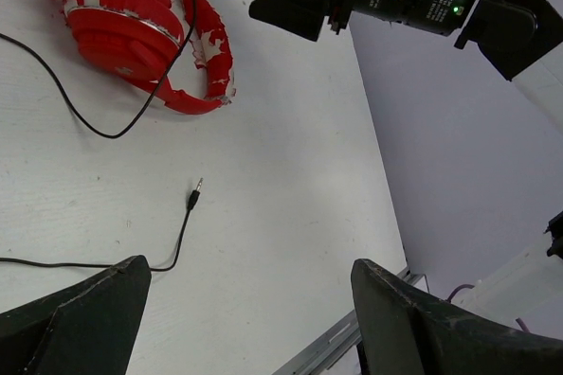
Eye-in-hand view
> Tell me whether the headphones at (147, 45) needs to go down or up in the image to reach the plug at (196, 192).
down
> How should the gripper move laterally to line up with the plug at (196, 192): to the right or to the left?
left
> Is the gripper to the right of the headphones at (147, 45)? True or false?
true
